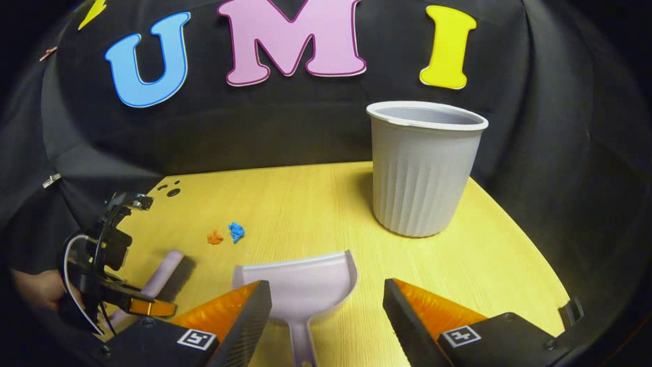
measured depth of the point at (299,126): 62.8 centimeters
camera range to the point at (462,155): 29.5 centimeters
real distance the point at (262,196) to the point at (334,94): 36.7 centimeters
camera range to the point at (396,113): 46.3 centimeters
